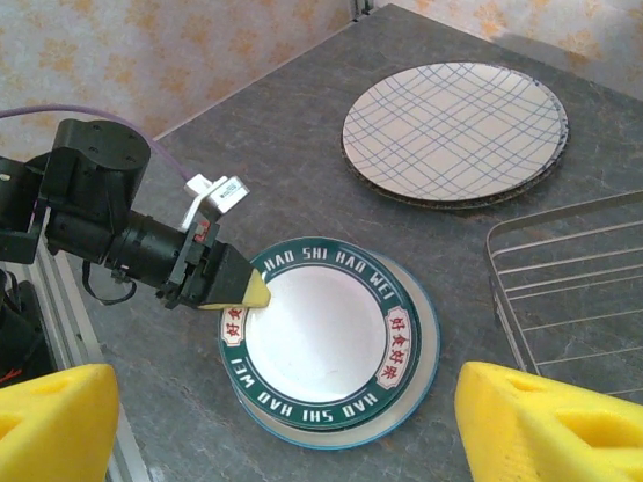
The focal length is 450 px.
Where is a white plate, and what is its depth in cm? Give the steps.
Location: (444, 131)
Edge pixels: (343, 132), (568, 132)
Span in the image = 568 - 343 = 225 px
Real span ≈ 26.0 cm
Distance from the camera = focal length × real span / span in the image = 450 × 26.0 / 225 = 52.0 cm
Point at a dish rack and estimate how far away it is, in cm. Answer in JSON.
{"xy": [570, 267], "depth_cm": 44.3}
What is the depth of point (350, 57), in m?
0.76
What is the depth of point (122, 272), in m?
0.39
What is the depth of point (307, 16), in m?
0.86
